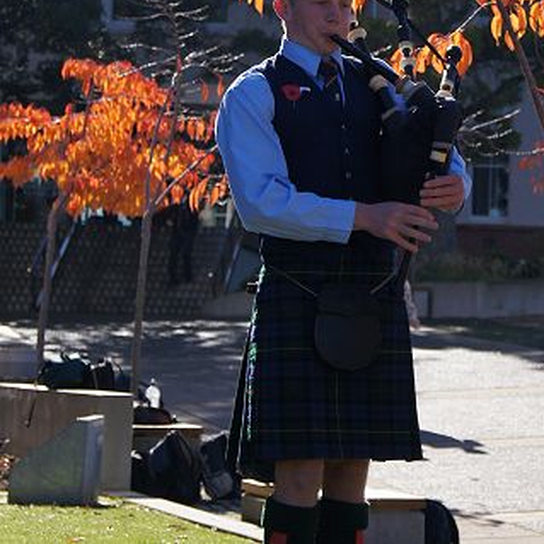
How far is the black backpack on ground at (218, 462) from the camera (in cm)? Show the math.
Edge pixels: (211, 436), (225, 500)
True span ≈ 35.1 cm
Span in the image = √((225 - 211)² + (500 - 436)²) = 66 px
Focal length ≈ 2640 px
Distance = focal length × true span / span in the image = 2640 × 35.1 / 66 = 1404.0 cm
